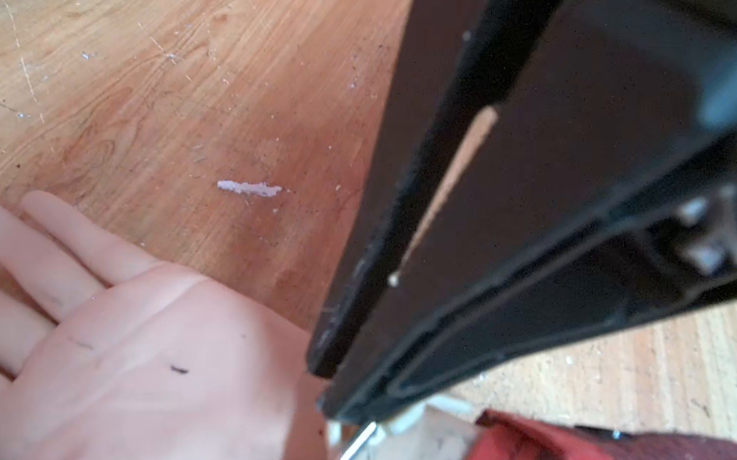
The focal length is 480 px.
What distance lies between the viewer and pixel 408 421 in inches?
4.33

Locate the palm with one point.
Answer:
(118, 411)

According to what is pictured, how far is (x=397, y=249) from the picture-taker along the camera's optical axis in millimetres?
95

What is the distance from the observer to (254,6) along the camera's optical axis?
11.87 inches

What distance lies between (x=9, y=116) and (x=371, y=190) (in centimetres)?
21.1

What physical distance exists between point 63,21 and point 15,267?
0.177 metres

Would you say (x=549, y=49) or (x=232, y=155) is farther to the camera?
(x=232, y=155)

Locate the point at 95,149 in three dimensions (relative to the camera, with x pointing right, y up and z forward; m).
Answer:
(-0.124, 0.035, 0.207)

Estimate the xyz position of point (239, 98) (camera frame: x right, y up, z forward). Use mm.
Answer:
(-68, 65, 244)

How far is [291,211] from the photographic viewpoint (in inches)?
8.02

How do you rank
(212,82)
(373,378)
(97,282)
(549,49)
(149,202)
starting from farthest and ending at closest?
(212,82) > (149,202) > (97,282) > (373,378) > (549,49)

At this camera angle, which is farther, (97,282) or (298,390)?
(97,282)

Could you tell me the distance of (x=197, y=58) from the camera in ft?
0.855

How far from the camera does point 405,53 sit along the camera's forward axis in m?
0.089

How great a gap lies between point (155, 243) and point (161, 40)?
0.140m

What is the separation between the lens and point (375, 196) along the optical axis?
91 mm

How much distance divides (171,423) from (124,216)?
0.108 meters

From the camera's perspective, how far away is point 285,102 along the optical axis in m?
0.248
